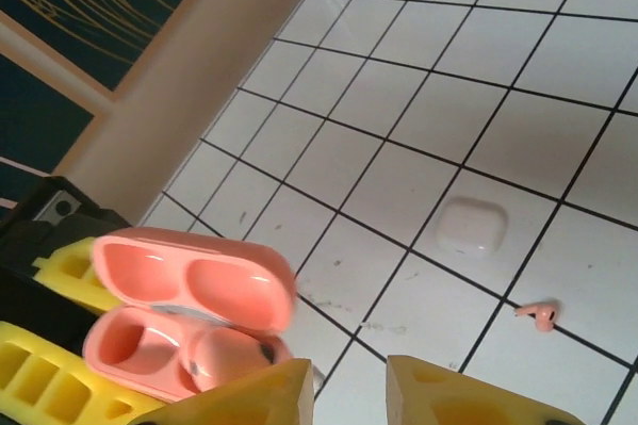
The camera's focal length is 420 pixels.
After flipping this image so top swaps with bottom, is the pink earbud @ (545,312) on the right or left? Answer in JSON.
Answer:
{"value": "right"}
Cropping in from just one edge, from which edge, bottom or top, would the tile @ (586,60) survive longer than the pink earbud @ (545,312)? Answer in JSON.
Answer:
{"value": "bottom"}
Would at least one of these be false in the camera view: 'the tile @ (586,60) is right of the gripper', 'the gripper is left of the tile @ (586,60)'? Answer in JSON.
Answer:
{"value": "no"}
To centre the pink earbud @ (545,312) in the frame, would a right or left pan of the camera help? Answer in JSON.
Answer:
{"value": "right"}
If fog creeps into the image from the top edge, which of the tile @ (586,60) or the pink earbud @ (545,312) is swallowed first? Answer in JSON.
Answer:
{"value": "the tile"}
